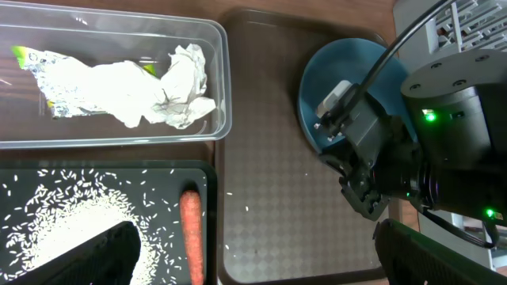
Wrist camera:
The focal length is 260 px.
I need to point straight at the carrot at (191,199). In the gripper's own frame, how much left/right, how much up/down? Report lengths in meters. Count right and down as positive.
(-0.079, 0.133)

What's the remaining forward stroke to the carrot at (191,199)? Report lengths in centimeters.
18.7

